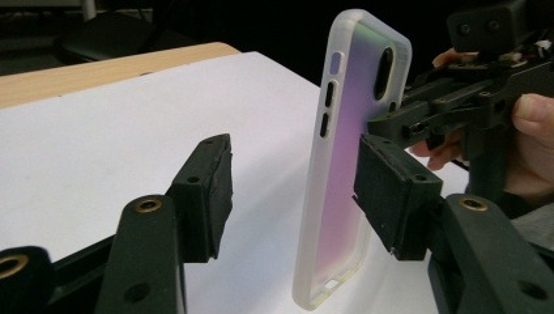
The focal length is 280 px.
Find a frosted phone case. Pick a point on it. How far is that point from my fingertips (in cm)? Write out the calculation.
Where the fingertips would meet: at (301, 162), depth ≈ 11.2 cm
Frosted phone case: at (358, 94), depth ≈ 15.3 cm
Forward = object depth - fingertip depth = 15.3 - 11.2 = 4.1 cm
Right of the fingertips ≈ 3.4 cm
Down from the fingertips ≈ -3.6 cm
Straight-line distance = √(forward² + right² + down²) = √(4.1² + 3.4² + (-3.6)²) = 6.4 cm
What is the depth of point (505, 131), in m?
0.208
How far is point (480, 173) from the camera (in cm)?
22.5
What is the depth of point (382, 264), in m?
0.298
